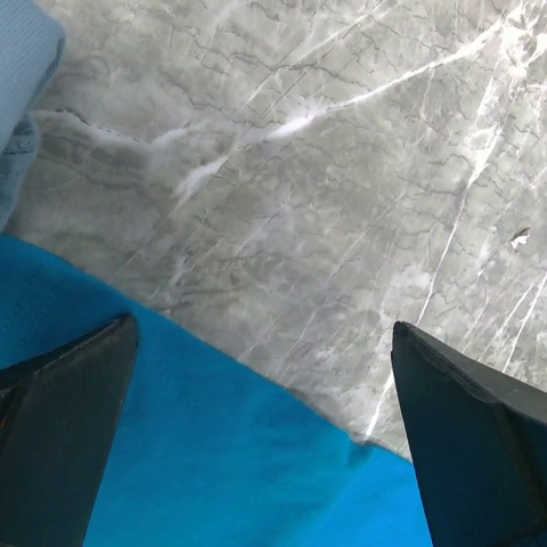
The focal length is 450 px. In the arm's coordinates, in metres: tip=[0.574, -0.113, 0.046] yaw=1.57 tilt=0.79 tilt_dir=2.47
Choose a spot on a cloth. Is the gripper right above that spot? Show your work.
Cloth: pixel (221, 462)
Spot straight below the gripper: (229, 306)
Error right in the image ~ -0.005 m
Error up in the image ~ -0.070 m
Image right, in the arm's axes = (cos(yaw), sin(yaw)) = (cos(1.57), sin(1.57)) = (0.001, 1.000)
Image up, in the arm's axes = (-sin(yaw), cos(yaw)) = (-1.000, 0.001)
Move = error right * image right + error up * image up = -0.005 * (0.001, 1.000) + (-0.070) * (-1.000, 0.001) = (0.070, -0.005) m
New position = tip + move = (0.574, -0.113) + (0.070, -0.005) = (0.644, -0.118) m
Length of the move = sqrt(0.070**2 + (-0.005)**2) = 0.070 m
Lined up (within 0.02 m)? 0.070 >= 0.02, so no
